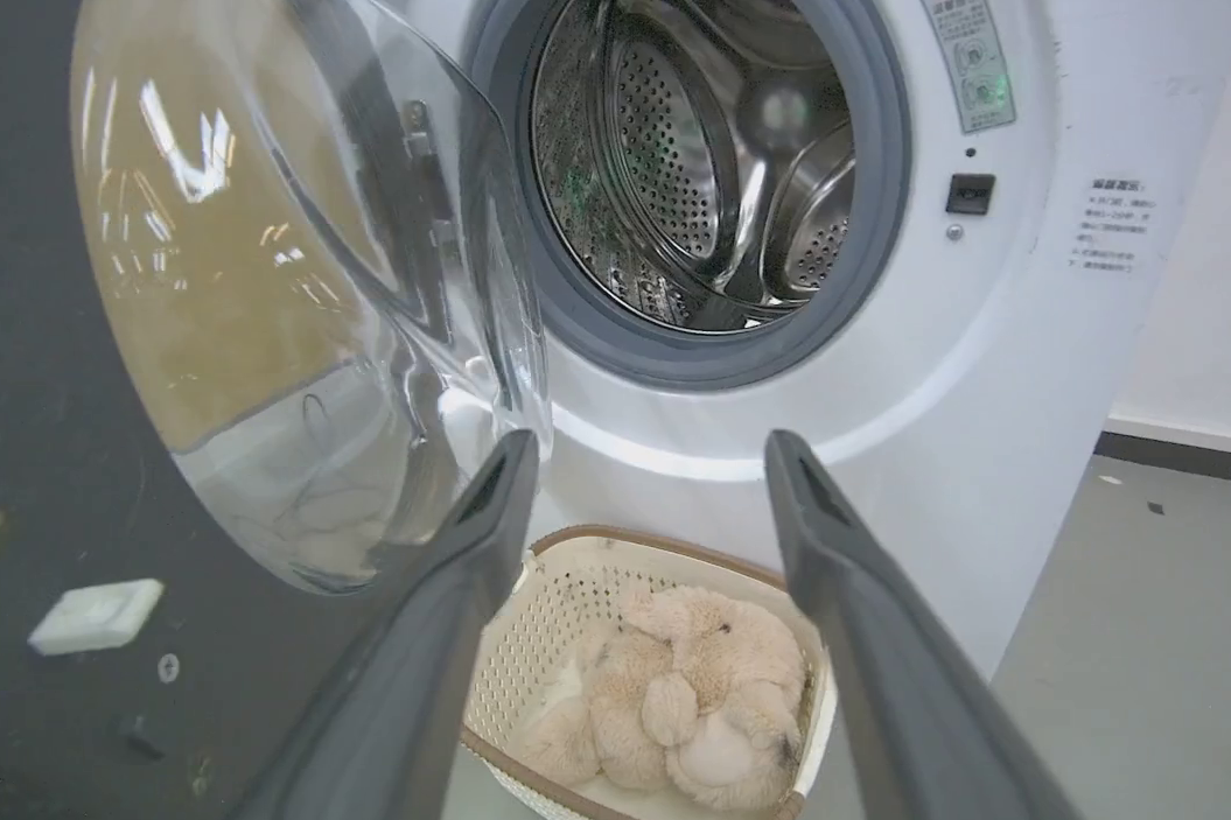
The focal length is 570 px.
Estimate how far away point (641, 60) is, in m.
0.724
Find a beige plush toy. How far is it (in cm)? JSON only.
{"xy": [690, 699], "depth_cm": 44.6}
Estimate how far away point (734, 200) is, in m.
0.765
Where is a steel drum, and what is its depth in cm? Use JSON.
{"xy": [713, 174], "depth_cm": 76.0}
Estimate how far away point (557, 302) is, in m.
0.515
